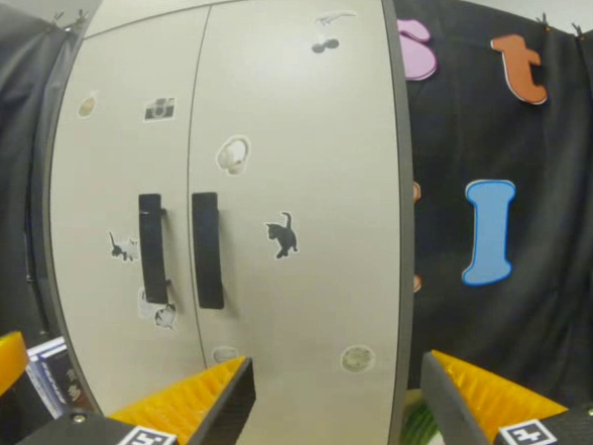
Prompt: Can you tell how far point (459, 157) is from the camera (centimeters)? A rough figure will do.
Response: 68 centimeters

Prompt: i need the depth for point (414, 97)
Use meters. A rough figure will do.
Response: 0.68 meters

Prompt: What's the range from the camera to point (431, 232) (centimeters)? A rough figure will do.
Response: 70 centimeters

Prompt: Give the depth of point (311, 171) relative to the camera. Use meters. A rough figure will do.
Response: 0.36 meters

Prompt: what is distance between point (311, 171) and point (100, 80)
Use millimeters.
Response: 366 millimeters

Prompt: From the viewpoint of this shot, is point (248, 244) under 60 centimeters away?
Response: yes

